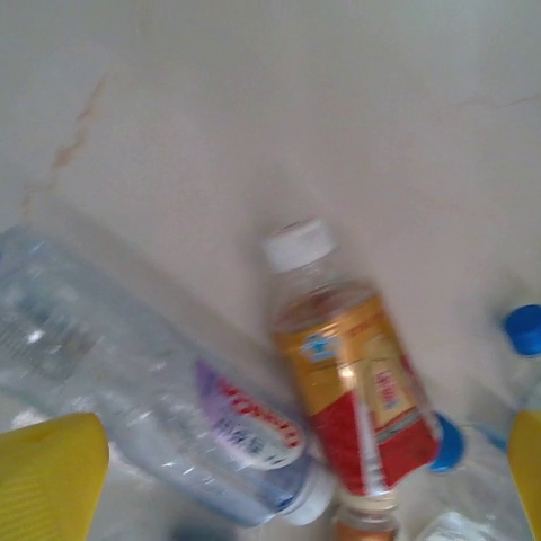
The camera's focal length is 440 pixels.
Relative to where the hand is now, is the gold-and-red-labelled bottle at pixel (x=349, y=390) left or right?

right

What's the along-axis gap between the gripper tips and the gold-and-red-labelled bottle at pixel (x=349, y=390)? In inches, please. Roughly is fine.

about 3 inches

